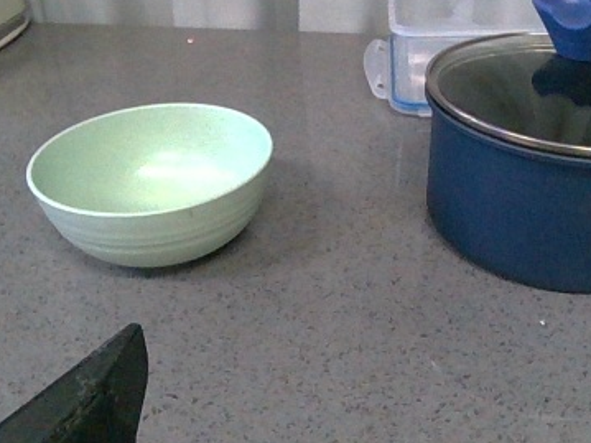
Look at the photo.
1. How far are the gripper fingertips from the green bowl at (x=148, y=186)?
The green bowl is 34.6cm away.
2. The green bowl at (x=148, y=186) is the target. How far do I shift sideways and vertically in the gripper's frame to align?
Move the gripper 13.7cm left and 13.5cm down.
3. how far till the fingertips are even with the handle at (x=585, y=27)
24.6cm along the approach axis.
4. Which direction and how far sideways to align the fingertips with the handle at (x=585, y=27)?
10.8cm right, roughly.
